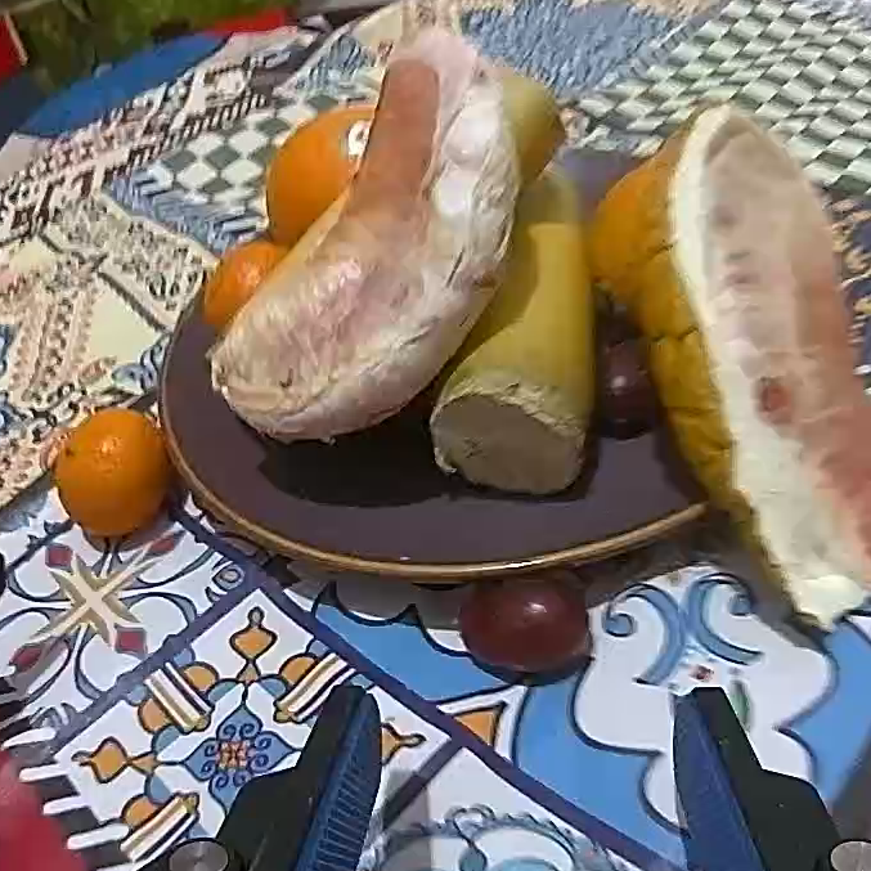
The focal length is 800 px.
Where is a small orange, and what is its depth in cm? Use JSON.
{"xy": [110, 470], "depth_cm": 17.9}
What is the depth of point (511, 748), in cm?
14.6
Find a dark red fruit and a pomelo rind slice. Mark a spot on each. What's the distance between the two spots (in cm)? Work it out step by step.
Dark red fruit: at (526, 619), depth ≈ 15.2 cm
Pomelo rind slice: at (777, 360), depth ≈ 14.4 cm
Difference in the image plane ≈ 6.9 cm
Depth difference = 15.2 - 14.4 = 0.8 cm
Straight-line distance = sqrt(difference in the image plane^2 + depth difference^2) = sqrt(6.9^2 + 0.8^2) = 6.9 cm
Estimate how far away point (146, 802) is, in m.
0.142
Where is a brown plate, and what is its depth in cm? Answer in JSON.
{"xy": [339, 526], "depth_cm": 17.4}
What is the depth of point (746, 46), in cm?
36.4
